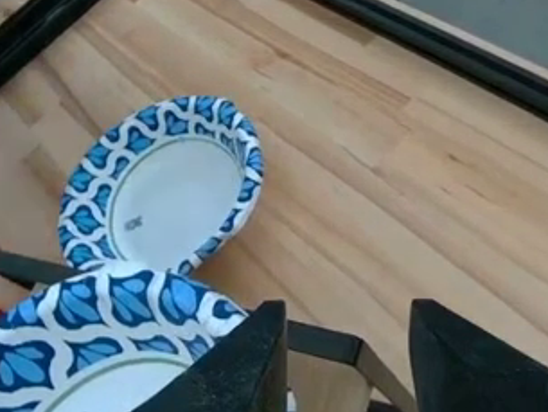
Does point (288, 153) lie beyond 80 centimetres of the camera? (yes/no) No
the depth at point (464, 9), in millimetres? Somewhere near 1609 millimetres.
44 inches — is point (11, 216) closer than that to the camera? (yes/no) Yes
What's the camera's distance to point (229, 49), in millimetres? Maybe 597 millimetres.
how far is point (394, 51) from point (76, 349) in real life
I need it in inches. About 15 inches, straight-line.
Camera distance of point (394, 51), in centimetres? I'd say 52 centimetres.
